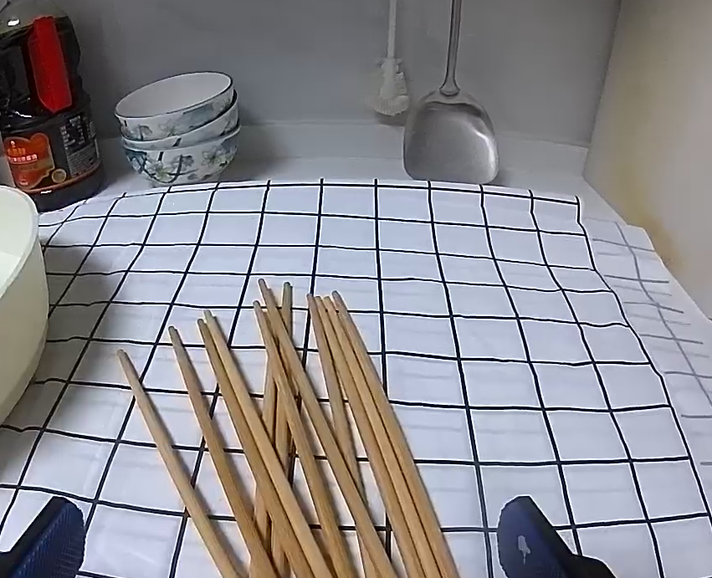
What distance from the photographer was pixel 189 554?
19.4 cm

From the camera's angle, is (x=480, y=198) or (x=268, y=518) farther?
(x=480, y=198)

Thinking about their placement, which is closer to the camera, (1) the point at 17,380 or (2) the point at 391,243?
(1) the point at 17,380

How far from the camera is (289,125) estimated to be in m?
0.54

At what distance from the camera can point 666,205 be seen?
425 mm

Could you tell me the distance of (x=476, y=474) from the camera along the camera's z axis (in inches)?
9.48

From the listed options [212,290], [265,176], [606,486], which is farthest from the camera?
[265,176]

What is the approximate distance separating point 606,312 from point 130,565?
34.7 centimetres

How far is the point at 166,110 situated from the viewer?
17.53 inches

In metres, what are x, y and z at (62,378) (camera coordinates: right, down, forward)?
(-0.177, 0.050, 0.271)

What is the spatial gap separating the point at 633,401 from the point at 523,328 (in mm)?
90

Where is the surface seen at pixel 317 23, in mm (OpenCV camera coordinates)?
(-31, -277, 482)

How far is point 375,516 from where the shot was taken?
0.22m

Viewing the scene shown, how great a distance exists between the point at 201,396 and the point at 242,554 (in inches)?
3.83

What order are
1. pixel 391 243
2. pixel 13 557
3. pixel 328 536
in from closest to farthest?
pixel 13 557
pixel 328 536
pixel 391 243

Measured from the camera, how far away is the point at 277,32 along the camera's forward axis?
0.48m

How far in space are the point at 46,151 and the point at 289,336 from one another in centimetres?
32.6

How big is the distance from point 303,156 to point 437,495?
418 mm

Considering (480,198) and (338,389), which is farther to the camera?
(480,198)

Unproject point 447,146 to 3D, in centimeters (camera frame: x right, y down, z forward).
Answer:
(8.6, -13.4, 46.4)

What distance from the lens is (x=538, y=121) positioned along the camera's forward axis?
555 mm

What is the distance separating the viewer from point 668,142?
1.357ft

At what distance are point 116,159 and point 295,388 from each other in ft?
1.30
